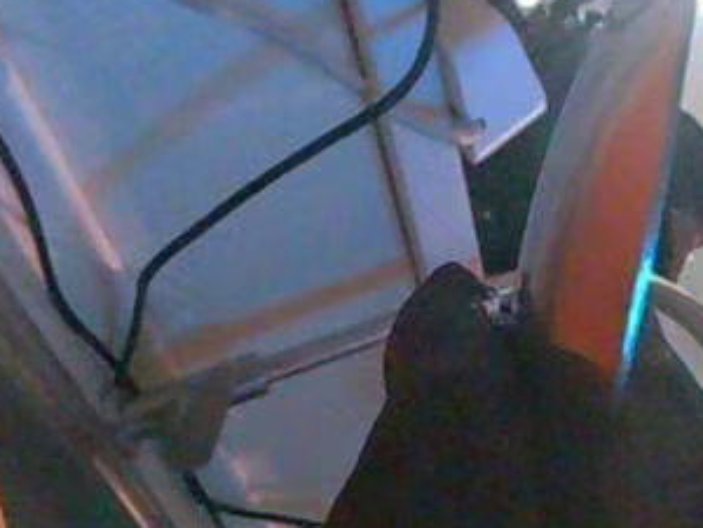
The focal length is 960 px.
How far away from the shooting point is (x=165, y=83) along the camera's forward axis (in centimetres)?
45.9

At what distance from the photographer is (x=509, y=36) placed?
0.459 metres

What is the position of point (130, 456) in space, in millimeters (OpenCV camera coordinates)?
(-124, 108, 551)

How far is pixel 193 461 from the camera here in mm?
514

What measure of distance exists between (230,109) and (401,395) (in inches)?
16.24

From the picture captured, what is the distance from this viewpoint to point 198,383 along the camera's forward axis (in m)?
0.517

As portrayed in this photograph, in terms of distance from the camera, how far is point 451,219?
536 millimetres

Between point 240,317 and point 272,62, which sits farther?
point 240,317

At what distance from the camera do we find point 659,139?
0.068 metres

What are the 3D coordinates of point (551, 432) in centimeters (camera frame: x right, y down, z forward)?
(1.5, 1.3, 7.0)

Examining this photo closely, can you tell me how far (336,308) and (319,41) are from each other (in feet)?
0.571

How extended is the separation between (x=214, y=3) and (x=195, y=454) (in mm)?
232

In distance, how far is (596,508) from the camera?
0.064 m

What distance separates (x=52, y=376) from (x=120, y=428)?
0.082 meters

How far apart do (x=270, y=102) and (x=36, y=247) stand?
0.137 metres

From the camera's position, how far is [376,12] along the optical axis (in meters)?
0.446

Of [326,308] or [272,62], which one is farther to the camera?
[326,308]

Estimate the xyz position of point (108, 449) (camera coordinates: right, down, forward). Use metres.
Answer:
(-0.128, 0.098, 0.521)

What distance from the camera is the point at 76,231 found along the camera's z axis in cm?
49.8

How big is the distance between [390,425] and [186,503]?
0.601m
